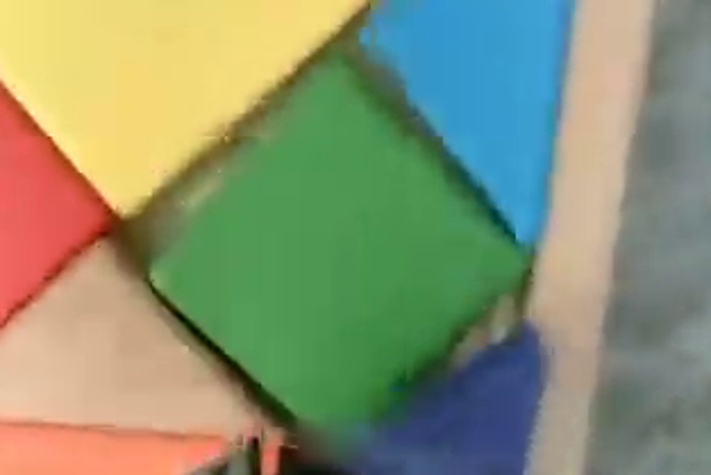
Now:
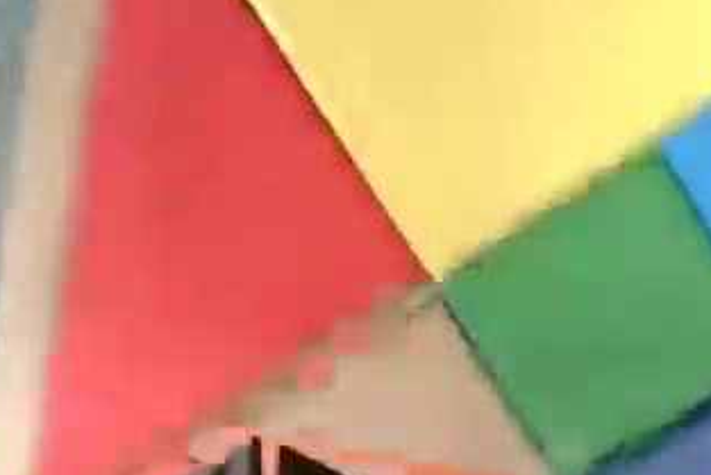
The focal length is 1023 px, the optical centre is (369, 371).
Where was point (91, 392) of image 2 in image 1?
out of view
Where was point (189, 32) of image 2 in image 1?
out of view
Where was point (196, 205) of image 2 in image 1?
out of view
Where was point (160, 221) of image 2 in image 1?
out of view
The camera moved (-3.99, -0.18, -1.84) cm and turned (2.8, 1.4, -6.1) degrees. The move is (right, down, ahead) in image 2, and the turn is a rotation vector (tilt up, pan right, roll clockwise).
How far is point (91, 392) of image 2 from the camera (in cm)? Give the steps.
Match in image 1: out of view, so can't triangulate
Estimated depth ~ 15.5 cm
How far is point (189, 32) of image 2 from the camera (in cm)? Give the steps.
Match in image 1: out of view, so can't triangulate
Estimated depth ~ 14.2 cm
